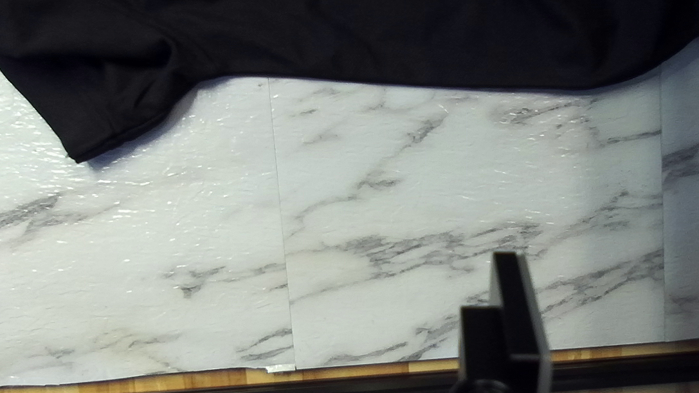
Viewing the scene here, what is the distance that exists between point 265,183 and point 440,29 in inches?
7.13

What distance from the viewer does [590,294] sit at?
538 millimetres

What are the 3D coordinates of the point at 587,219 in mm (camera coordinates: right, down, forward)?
(193, 18, 533)

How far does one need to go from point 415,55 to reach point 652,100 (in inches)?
7.52

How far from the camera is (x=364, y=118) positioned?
539 mm

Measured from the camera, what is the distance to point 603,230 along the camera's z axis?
1.747 ft

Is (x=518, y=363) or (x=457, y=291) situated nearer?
(x=518, y=363)

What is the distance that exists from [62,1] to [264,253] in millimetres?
234

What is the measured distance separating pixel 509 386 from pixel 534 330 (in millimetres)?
12

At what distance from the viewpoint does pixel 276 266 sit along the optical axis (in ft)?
1.81

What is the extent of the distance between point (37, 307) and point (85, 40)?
0.699ft

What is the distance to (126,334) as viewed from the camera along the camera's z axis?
567 millimetres

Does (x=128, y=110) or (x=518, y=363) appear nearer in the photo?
(x=518, y=363)

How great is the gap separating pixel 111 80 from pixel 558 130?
0.34 metres

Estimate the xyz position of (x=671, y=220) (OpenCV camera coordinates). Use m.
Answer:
(0.262, 0.019, 0.528)

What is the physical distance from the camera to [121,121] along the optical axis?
54.4 centimetres

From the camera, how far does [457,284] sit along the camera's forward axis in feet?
1.78

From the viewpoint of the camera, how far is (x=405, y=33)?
0.53 m

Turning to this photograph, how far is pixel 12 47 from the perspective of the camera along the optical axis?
539mm

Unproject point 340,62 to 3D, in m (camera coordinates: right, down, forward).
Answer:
(-0.005, -0.103, 0.536)
